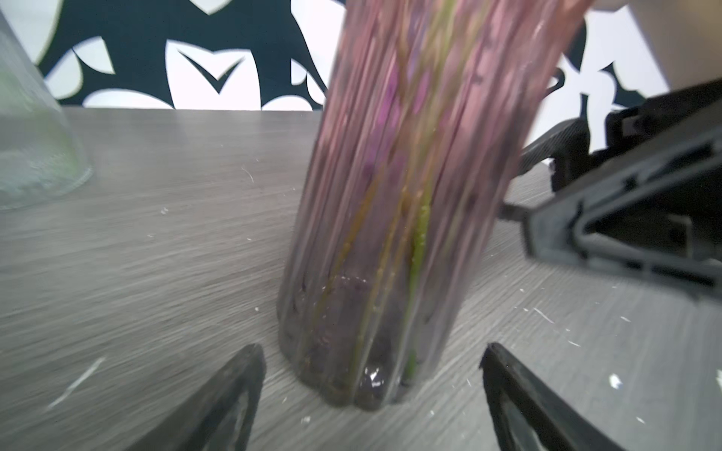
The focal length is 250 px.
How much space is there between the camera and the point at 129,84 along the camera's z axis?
0.341 m

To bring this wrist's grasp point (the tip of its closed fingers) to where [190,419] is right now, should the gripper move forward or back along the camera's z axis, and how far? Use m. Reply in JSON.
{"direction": "back", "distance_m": 0.034}

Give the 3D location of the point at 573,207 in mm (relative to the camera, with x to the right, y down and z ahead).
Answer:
(64, -2, 79)

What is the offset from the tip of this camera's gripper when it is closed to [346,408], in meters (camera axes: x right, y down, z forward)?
(-0.012, 0.050, 0.048)

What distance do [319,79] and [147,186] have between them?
34.2 centimetres

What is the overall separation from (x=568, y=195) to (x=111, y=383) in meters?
0.216

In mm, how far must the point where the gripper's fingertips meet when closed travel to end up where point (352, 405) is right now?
70

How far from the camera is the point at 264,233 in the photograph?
0.730 ft

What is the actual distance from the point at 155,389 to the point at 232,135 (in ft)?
0.931

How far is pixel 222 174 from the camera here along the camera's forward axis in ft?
0.886

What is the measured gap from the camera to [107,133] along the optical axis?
27.7cm

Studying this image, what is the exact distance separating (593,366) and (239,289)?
0.903 feet

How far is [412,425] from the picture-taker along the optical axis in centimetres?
14.3

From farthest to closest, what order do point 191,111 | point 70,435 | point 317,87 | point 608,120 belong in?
point 317,87, point 191,111, point 608,120, point 70,435

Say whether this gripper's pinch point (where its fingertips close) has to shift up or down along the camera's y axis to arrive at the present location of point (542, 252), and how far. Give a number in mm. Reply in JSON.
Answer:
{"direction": "up", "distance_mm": 40}

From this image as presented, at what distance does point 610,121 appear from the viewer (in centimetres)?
15.1

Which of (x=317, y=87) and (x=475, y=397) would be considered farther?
(x=317, y=87)

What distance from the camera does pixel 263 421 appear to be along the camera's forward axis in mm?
130

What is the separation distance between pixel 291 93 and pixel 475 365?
470mm

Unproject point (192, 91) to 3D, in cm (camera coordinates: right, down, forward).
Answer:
(-26.8, -17.6, 38.1)

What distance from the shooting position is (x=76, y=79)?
314 mm

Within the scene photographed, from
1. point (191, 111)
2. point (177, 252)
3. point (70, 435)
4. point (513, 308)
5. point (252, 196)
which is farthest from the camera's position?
point (191, 111)

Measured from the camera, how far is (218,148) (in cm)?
30.5

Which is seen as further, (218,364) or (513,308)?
(513,308)

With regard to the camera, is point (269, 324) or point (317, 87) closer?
point (269, 324)

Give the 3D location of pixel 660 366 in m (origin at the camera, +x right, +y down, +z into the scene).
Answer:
(0.244, 0.119, 0.212)

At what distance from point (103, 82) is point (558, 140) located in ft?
1.657
